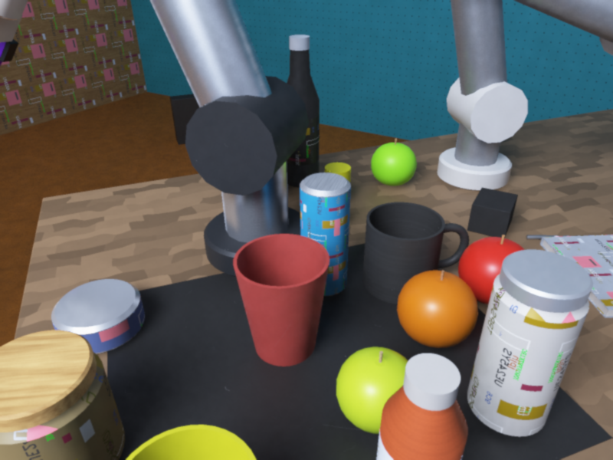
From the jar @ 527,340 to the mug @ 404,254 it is 18cm.
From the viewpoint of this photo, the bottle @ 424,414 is 26cm away.
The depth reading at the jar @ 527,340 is 33cm.
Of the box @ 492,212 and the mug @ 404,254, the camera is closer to the mug.
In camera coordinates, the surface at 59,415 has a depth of 31cm.
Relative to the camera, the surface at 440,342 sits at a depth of 44cm.
